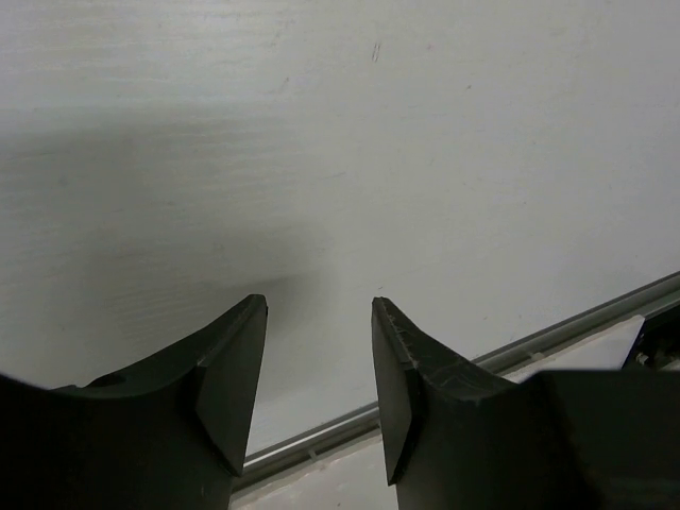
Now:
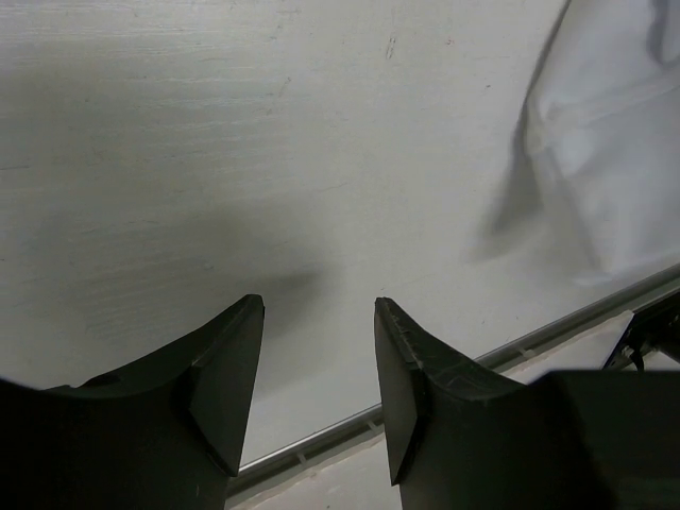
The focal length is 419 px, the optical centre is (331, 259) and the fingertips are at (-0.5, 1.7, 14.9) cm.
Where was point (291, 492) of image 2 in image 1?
[302, 483]
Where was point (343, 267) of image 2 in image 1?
[342, 261]
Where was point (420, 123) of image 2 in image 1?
[407, 120]
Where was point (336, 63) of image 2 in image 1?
[328, 65]
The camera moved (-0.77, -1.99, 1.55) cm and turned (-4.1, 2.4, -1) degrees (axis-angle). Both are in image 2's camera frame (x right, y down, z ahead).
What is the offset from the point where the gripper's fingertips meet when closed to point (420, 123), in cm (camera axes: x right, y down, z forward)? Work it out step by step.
In image 1: (407, 120)
Lens distortion: small
With the camera's turn undone = (407, 120) rotated by (4.1, -2.4, 1) degrees = (393, 88)
Parallax in y = 88 − 123 = -35 px
Pixels from centre = 88 − 259 = -171 px
Depth = (focal length × move down − pixels from centre × move ahead) ÷ parallax = (419 × (-1.99) − (-171) × 1.55) ÷ (-35) = (-833.81 − (-265.05)) ÷ (-35) = -568.76 ÷ (-35) = 16.3 cm
Right of the camera = (x − centre x) × depth ÷ focal length = (420 − 331) × 16.3 ÷ 419 = 3.5 cm
Down from the camera = (y − centre y) × depth ÷ focal length = (123 − 259) × 16.3 ÷ 419 = -5.3 cm
Offset = (right, down, depth) − fingertips = (3.5, -5.3, 16.3) − (-0.5, 1.7, 14.9) = (4.0, -7.0, 1.4) cm
Between the fingers? no
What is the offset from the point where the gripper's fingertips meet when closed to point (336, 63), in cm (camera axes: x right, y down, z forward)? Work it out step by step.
In image 1: (328, 65)
Lens distortion: small
With the camera's turn undone = (328, 65) rotated by (4.1, -2.4, 1) degrees = (314, 27)
Parallax in y = 27 − 63 = -36 px
Pixels from centre = 27 − 259 = -232 px
Depth = (focal length × move down − pixels from centre × move ahead) ÷ parallax = (419 × (-1.99) − (-232) × 1.55) ÷ (-36) = (-833.81 − (-359.6)) ÷ (-36) = -474.21 ÷ (-36) = 13.2 cm
Right of the camera = (x − centre x) × depth ÷ focal length = (336 − 331) × 13.2 ÷ 419 = 0.2 cm
Down from the camera = (y − centre y) × depth ÷ focal length = (63 − 259) × 13.2 ÷ 419 = -6.2 cm
Offset = (right, down, depth) − fingertips = (0.2, -6.2, 13.2) − (-0.5, 1.7, 14.9) = (0.7, -7.9, -1.7) cm
Between the fingers? no
